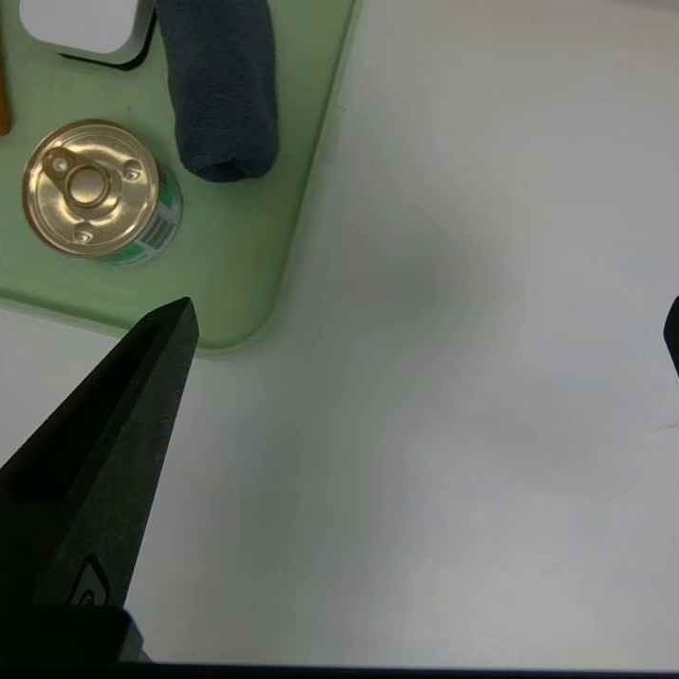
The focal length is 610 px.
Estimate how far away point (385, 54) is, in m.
0.316
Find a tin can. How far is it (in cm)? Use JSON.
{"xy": [101, 191], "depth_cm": 28.1}
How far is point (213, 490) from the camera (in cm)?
30.2
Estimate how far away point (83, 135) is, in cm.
28.2
